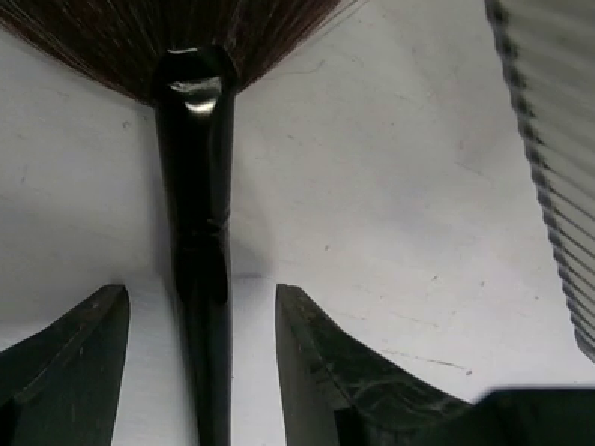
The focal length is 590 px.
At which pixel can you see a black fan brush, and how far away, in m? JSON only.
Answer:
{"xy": [194, 238], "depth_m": 0.127}

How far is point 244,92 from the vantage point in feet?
0.430

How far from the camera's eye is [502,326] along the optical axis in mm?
212

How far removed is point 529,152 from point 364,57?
61mm

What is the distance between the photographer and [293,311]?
120 millimetres

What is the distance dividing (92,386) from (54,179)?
46mm

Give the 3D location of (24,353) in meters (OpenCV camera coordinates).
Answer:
(-0.044, 0.021, 0.090)

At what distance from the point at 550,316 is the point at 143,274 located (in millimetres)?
147

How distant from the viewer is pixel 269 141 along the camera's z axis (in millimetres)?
140

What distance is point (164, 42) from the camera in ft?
0.360

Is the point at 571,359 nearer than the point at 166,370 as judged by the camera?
No

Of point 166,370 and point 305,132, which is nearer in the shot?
point 305,132

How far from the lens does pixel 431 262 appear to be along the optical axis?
0.597 ft

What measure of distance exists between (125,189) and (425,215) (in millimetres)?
85

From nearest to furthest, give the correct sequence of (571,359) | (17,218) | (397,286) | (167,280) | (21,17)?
1. (21,17)
2. (17,218)
3. (167,280)
4. (397,286)
5. (571,359)

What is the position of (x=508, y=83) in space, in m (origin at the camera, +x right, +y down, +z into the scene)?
(0.053, -0.035, 0.157)

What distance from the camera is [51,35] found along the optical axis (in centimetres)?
10.7

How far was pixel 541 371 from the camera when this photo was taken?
0.771 feet
